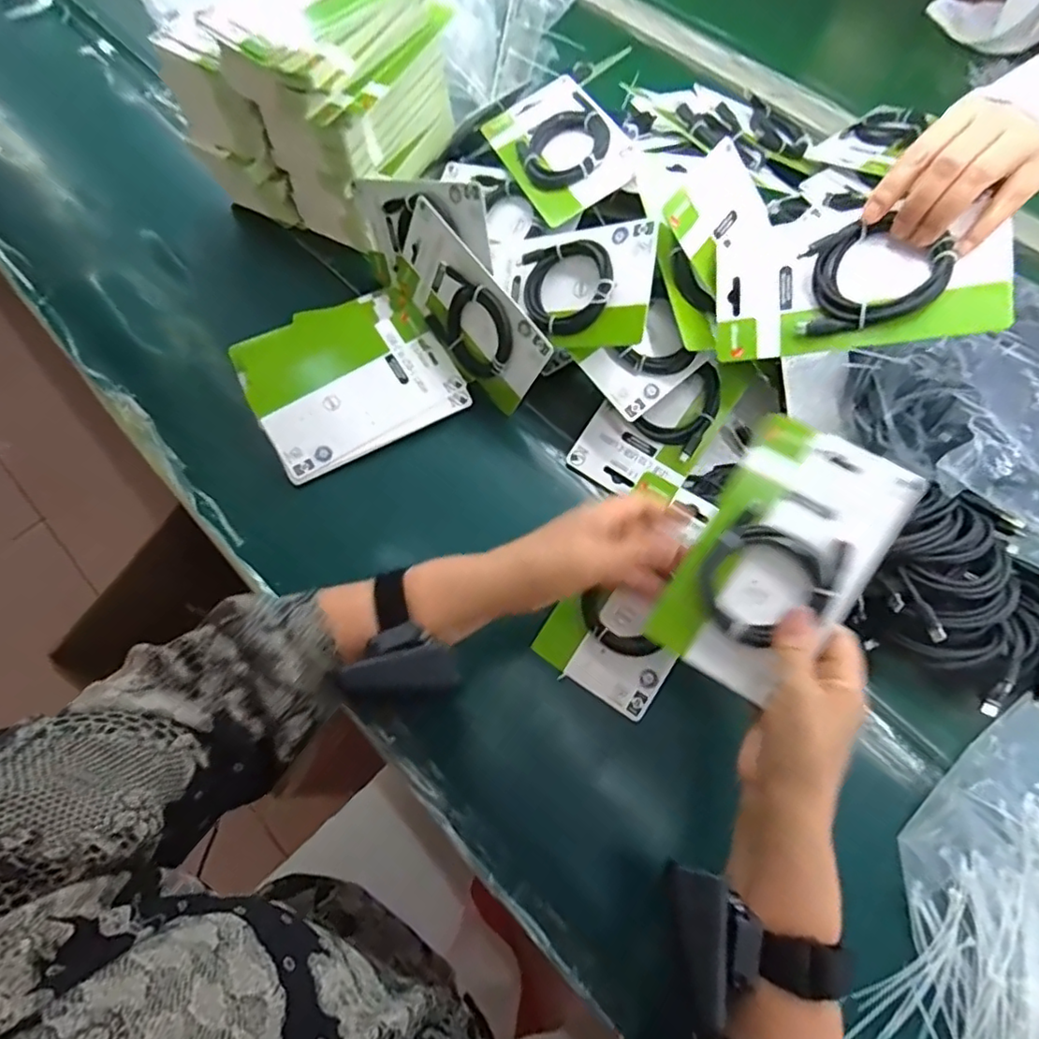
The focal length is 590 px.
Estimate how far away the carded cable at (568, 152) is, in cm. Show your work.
Edges: (528, 95), (599, 202)
Real size ~ 11.9 cm
Size in pixels = sqrt((599 - 528)**2 + (202 - 95)**2) = 128 px
Depth = focal length * real size / size in pixels = 590 * 11.9 / 128 = 54.9 cm
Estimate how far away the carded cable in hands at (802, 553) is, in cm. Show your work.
Edges: (854, 444), (709, 678)
Real size ~ 18.2 cm
Size in pixels = sqrt((854 - 709)**2 + (678 - 444)**2) = 275 px
Depth = focal length * real size / size in pixels = 590 * 18.2 / 275 = 39.0 cm
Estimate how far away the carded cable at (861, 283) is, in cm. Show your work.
Edges: (717, 293), (1013, 259)
Real size ~ 20.9 cm
Size in pixels = sqrt((1013 - 717)**2 + (293 - 259)**2) = 298 px
Depth = focal length * real size / size in pixels = 590 * 20.9 / 298 = 41.4 cm
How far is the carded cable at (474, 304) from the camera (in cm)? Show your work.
Edges: (405, 236), (531, 387)
Real size ~ 18.0 cm
Size in pixels = sqrt((531 - 405)**2 + (387 - 236)**2) = 197 px
Depth = focal length * real size / size in pixels = 590 * 18.0 / 197 = 53.9 cm
